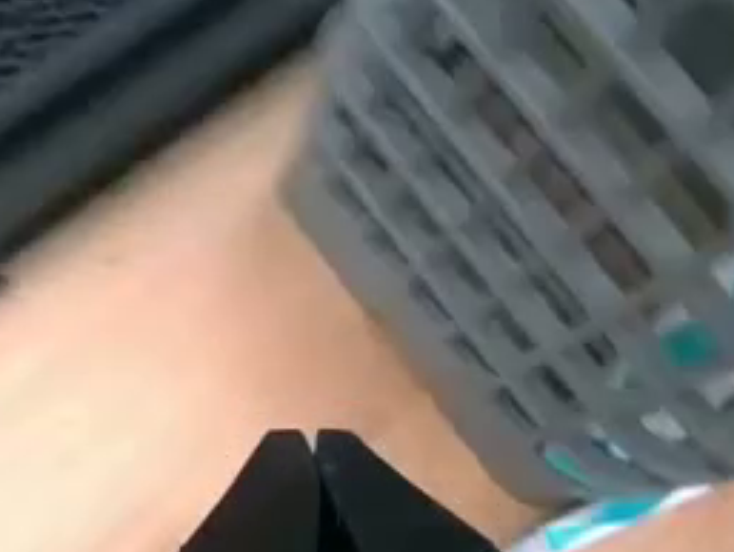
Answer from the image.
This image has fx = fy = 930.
In this image, is the surface at [189, 115] over 10 cm away from the camera? Reply YES or NO.

YES

Camera-to-surface at [615, 459] range? Tell me briefly.

Roughly 14.1 cm from the viewpoint.

What's the z-distance of the surface at [646, 250] from the camera? Answer in a sentence.

It's 10.9 cm away.

Need depth of the surface at [215, 338] from the camera. Answer in a sentence.

I'd say 16.1 cm.

Report the depth value at the surface at [67, 224]. Answer in a sentence.

Its depth is about 16.1 cm.

What's the distance to the surface at [635, 550] from the camera position? Tell me briefly.

Approximately 17.0 cm.

Estimate depth: the surface at [127, 224]. Answer in a sentence.

That's 16.4 cm.

